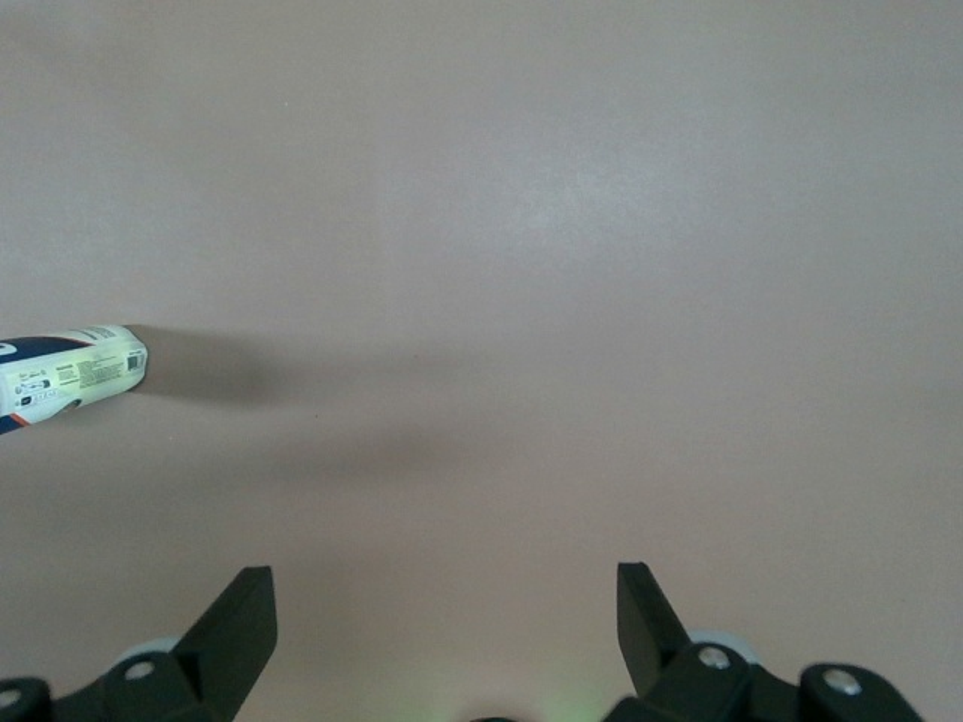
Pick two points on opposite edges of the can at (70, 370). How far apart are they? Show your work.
Physical span ≈ 6.7 cm
Endpoints: (63, 334), (77, 407)
Span in the image = √((77 − 63)² + (407 − 334)²) = 74 px
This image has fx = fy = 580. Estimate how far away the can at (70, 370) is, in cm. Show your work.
Distance from the camera = focal length × physical span ÷ span in the image = 580 × 6.7 ÷ 74 = 52.5 cm
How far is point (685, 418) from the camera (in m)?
0.64
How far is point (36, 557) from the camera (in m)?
0.66
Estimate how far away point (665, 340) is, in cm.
62.8
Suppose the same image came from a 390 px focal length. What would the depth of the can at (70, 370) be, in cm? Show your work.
Distance from the camera = focal length × physical span ÷ span in the image = 390 × 6.7 ÷ 74 = 35.3 cm
